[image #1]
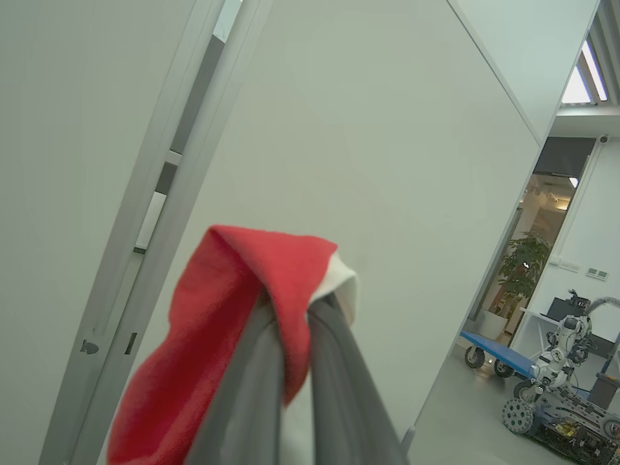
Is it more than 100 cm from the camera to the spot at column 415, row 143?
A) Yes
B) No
B
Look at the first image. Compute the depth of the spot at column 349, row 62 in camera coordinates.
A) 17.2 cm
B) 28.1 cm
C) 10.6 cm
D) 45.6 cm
D
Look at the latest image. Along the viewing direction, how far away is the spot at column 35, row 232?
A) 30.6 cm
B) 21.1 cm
A
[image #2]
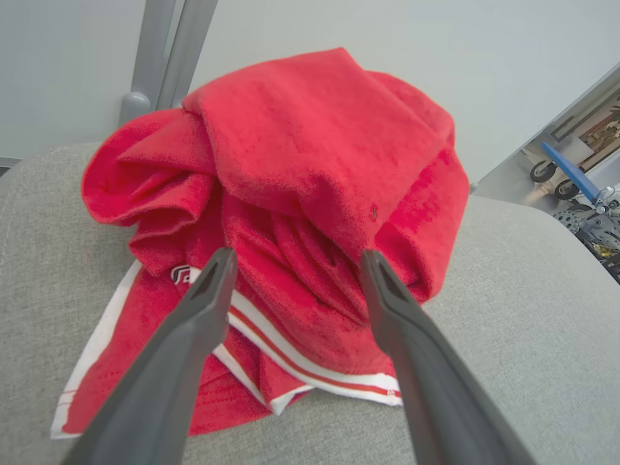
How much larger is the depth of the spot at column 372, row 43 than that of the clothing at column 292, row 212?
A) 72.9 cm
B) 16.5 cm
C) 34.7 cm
C
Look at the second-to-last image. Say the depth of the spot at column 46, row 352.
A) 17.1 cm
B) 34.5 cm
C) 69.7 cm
B
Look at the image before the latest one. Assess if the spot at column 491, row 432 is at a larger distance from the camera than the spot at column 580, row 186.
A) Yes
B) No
B
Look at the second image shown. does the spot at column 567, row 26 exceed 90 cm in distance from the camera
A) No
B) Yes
A
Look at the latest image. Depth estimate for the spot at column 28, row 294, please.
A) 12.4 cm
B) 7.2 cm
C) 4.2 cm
A
